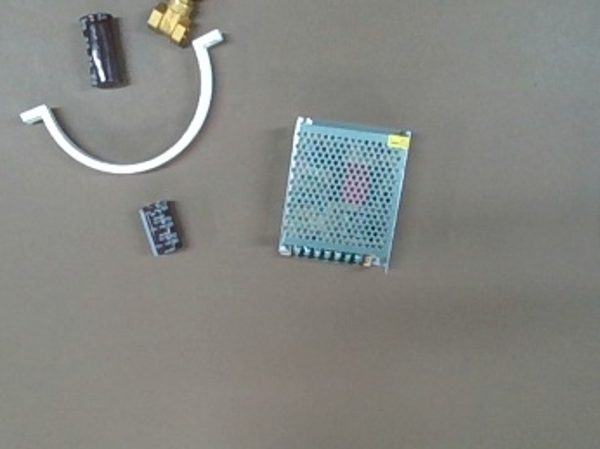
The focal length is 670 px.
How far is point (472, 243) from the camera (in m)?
0.642
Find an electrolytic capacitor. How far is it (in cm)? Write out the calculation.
Position in the image: (101, 28)
Edges: (96, 14), (110, 88)
Size in the image = √((110 − 96)² + (88 − 14)²) = 75 px
Actual size ≈ 6.5 cm
Distance = focal length × actual size ÷ size in the image = 670 × 6.5 ÷ 75 = 58.1 cm
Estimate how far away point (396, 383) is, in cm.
67.1
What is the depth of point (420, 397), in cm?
67.2
